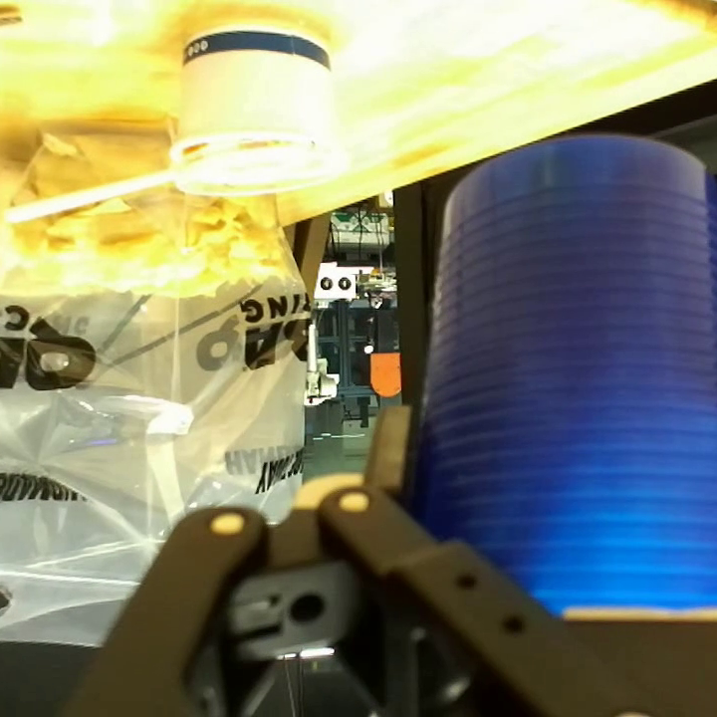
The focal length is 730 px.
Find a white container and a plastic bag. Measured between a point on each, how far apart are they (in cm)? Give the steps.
White container: pixel (257, 145), depth ~ 37.2 cm
Plastic bag: pixel (142, 381), depth ~ 54.1 cm
Gap in the image plane ~ 18.0 cm
Depth gap = 54.1 - 37.2 = 16.9 cm
Distance = sqrt(gap in the image plane**2 + depth gap**2) = sqrt(18.0**2 + 16.9**2) = 24.7 cm
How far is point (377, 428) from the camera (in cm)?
14.5
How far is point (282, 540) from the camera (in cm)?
11.4
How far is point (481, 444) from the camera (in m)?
0.13
